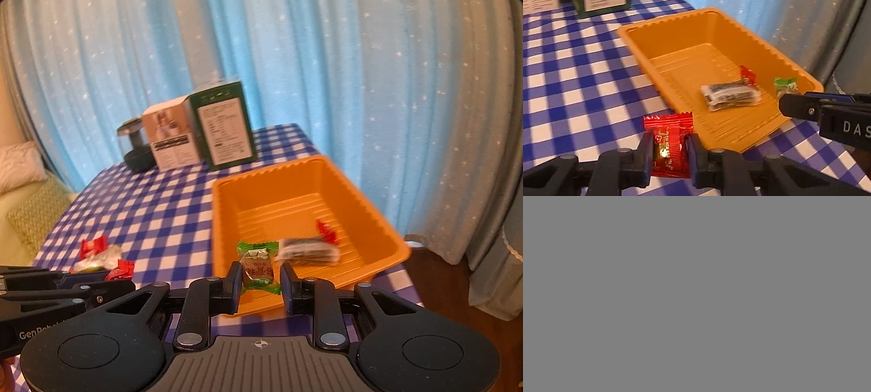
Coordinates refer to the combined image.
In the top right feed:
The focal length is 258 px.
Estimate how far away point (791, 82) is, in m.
0.20
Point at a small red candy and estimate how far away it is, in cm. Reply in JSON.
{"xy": [748, 75], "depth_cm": 37.2}
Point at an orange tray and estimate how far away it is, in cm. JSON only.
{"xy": [644, 37], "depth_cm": 42.2}
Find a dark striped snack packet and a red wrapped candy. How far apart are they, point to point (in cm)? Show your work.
Dark striped snack packet: at (730, 94), depth ≈ 36.4 cm
Red wrapped candy: at (668, 144), depth ≈ 14.4 cm
Difference across the image ≈ 8.7 cm
Depth difference = 36.4 - 14.4 = 22.0 cm
Straight-line distance = √(difference across the image² + depth difference²) = √(8.7² + 22.0²) = 23.7 cm
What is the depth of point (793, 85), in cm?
20.1
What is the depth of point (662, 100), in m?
0.38
